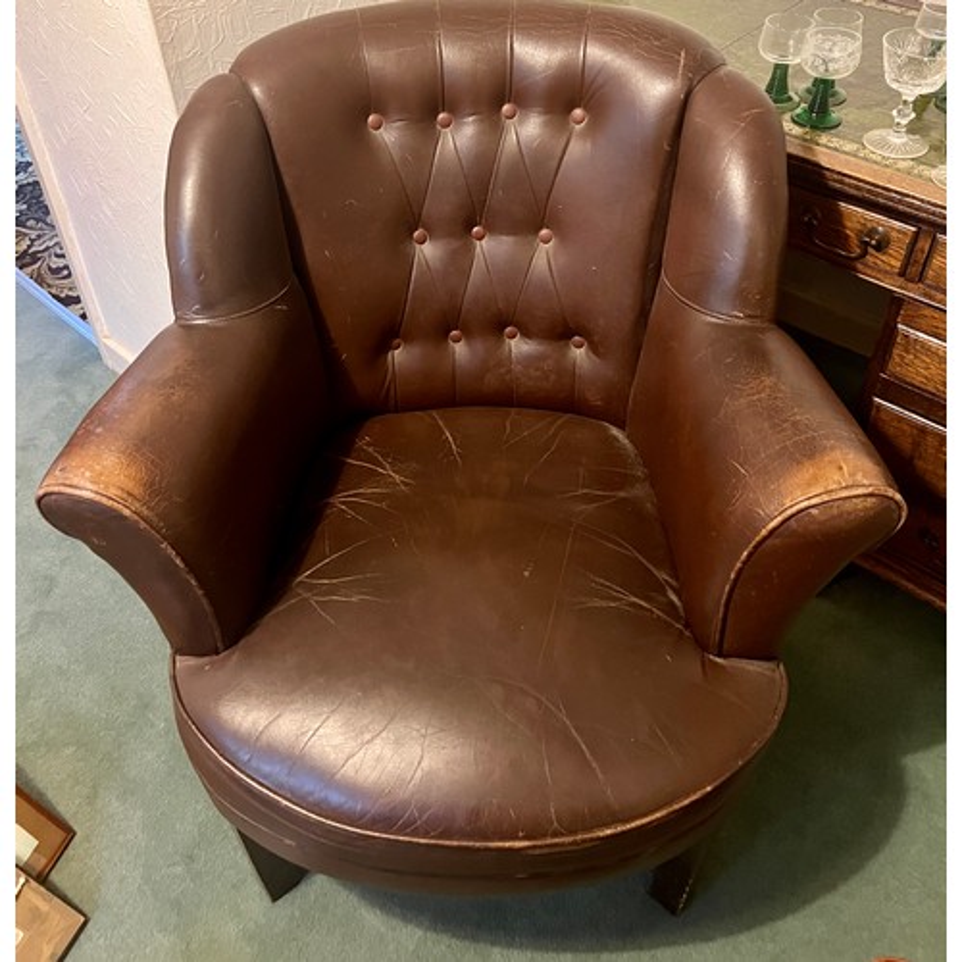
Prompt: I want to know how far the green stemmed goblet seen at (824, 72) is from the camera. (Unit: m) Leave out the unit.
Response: 1.614

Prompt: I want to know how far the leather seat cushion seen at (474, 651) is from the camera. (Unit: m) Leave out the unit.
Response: 1.404

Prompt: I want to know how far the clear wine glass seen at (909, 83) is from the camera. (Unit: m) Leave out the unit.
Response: 1.570

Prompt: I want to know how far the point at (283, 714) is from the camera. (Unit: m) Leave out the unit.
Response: 1.369

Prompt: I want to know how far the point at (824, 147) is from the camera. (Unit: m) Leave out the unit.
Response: 1.602

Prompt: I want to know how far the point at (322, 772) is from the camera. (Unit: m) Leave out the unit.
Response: 1.340

